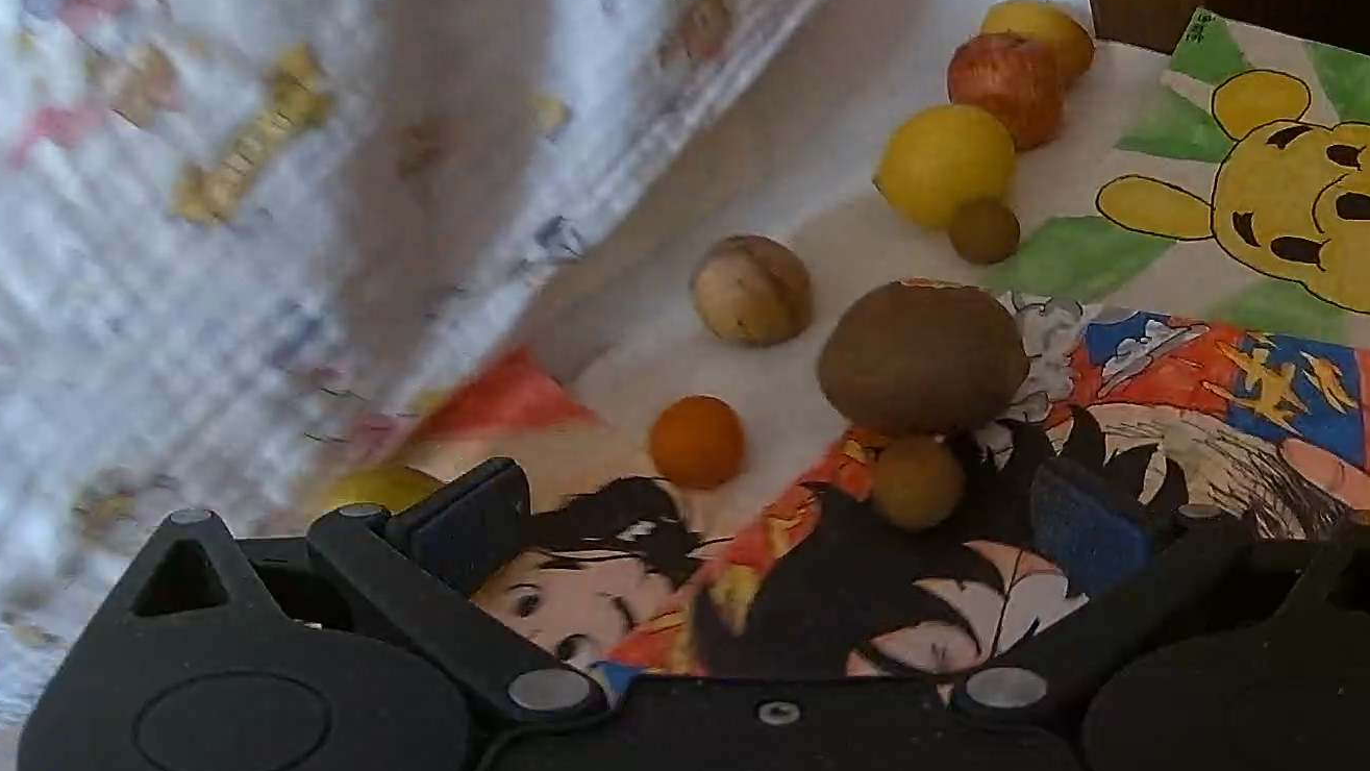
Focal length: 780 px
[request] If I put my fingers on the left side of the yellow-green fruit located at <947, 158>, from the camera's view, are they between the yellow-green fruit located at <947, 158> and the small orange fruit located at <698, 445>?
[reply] Yes
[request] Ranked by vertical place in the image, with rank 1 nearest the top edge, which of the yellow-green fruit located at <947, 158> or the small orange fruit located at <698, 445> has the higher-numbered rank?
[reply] The small orange fruit
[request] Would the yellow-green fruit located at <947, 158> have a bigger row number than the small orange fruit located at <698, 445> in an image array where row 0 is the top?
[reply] No
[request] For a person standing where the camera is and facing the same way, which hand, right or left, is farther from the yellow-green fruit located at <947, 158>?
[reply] Left
